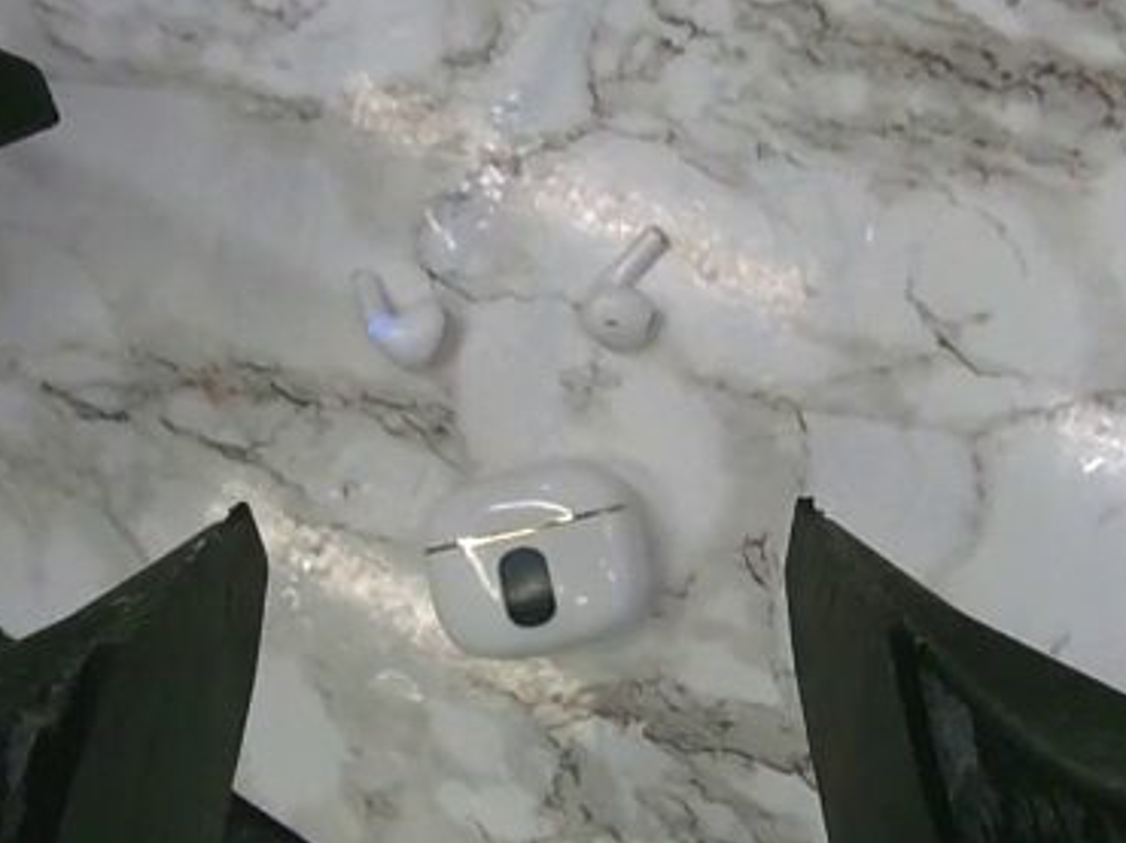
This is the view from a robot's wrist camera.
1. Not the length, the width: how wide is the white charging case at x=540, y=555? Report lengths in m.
0.054m.
